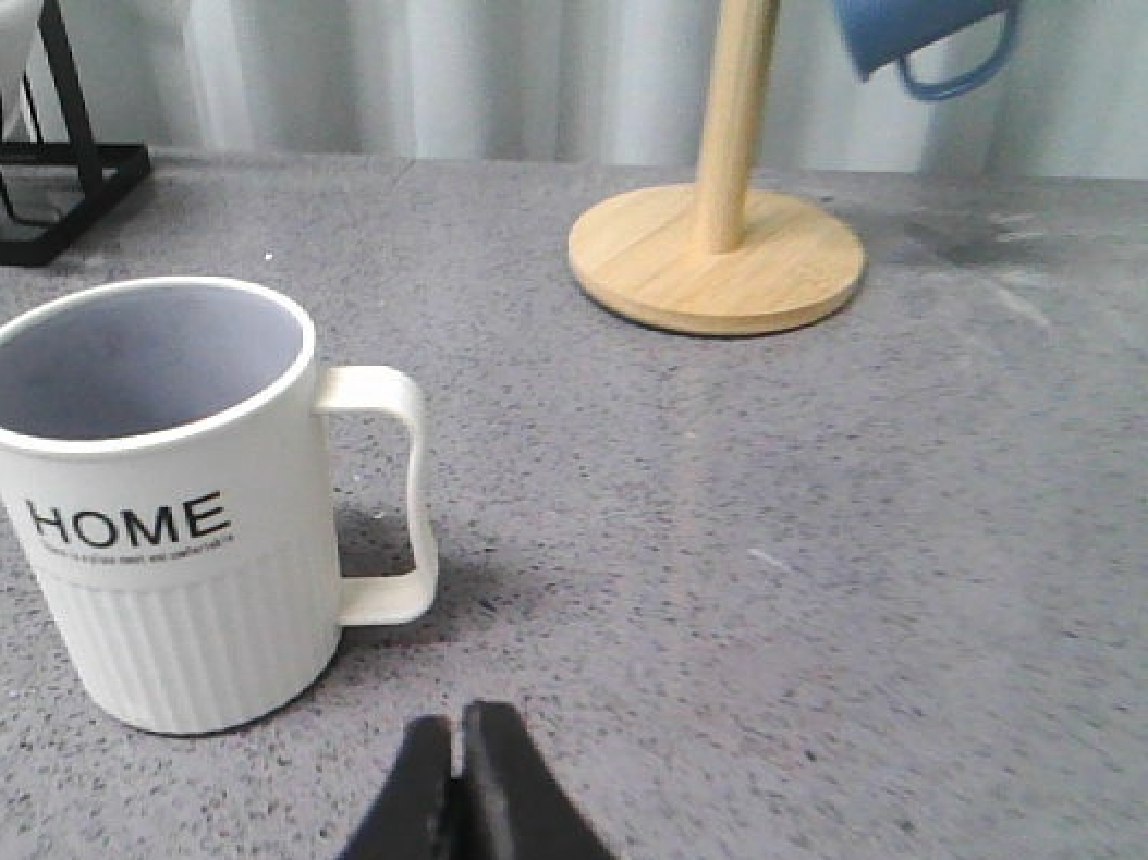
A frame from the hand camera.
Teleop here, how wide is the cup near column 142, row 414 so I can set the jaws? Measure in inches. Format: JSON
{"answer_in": 4.0}
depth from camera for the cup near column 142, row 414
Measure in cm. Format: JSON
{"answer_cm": 29.9}
